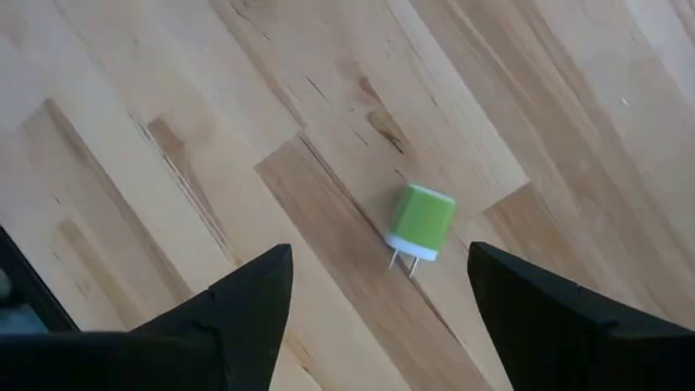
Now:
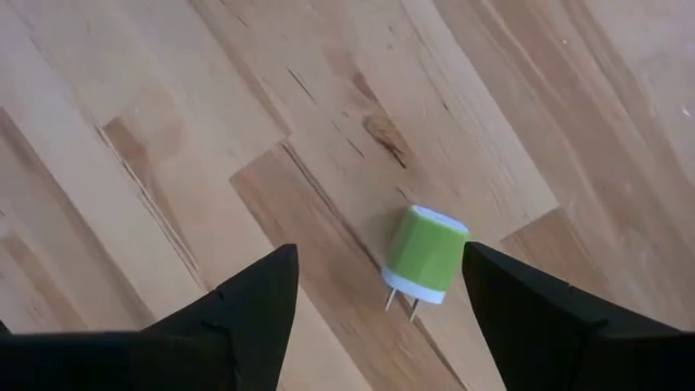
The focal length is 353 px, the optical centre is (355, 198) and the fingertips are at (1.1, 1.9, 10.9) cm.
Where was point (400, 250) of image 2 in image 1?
[399, 218]
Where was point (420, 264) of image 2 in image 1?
[417, 228]
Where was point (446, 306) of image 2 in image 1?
[438, 264]
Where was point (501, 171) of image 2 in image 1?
[480, 153]
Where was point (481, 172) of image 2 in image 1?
[465, 155]
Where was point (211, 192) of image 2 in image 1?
[239, 179]
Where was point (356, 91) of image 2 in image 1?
[361, 91]
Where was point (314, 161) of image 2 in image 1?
[326, 149]
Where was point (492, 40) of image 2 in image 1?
[471, 49]
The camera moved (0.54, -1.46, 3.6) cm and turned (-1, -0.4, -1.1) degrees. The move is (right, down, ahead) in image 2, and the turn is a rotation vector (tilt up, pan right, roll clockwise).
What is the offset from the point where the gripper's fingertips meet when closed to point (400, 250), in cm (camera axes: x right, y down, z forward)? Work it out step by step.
Match in image 1: (399, 218)
Lens distortion: small
Without the rotation = (399, 218) rotated by (1, 0.4, 1.1) degrees = (401, 213)
Parallax in y = 213 - 250 = -37 px
Pixels from centre = 213 - 198 = 15 px
Depth = (focal length * move down - pixels from centre * move ahead) / parallax = (353 * (-1.46) - 15 * 3.6) / (-37) = (-515.38 - 54) / (-37) = -569.38 / (-37) = 15.4 cm
Right of the camera = (x - centre x) * depth / focal length = (400 - 355) * 15.4 / 353 = 2.0 cm
Down from the camera = (y - centre y) * depth / focal length = (250 - 198) * 15.4 / 353 = 2.3 cm
Offset = (right, down, depth) - fingertips = (2.0, 2.3, 15.4) - (1.1, 1.9, 10.9) = (0.9, 0.4, 4.5) cm
Is that point where the fingertips would close? no
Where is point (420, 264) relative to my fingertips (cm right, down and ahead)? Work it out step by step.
Match in image 1: (417, 228)
Lens distortion: small
Without the rotation = (417, 228) rotated by (1, 0.4, 1.1) degrees = (419, 223)
Parallax in y = 223 - 264 = -41 px
Pixels from centre = 223 - 198 = 25 px
Depth = (focal length * move down - pixels from centre * move ahead) / parallax = (353 * (-1.46) - 25 * 3.6) / (-41) = (-515.38 - 90) / (-41) = -605.38 / (-41) = 14.8 cm
Right of the camera = (x - centre x) * depth / focal length = (420 - 355) * 14.8 / 353 = 2.7 cm
Down from the camera = (y - centre y) * depth / focal length = (264 - 198) * 14.8 / 353 = 2.8 cm
Offset = (right, down, depth) - fingertips = (2.7, 2.8, 14.8) - (1.1, 1.9, 10.9) = (1.6, 0.9, 3.9) cm
Is that point where the fingertips would close? no
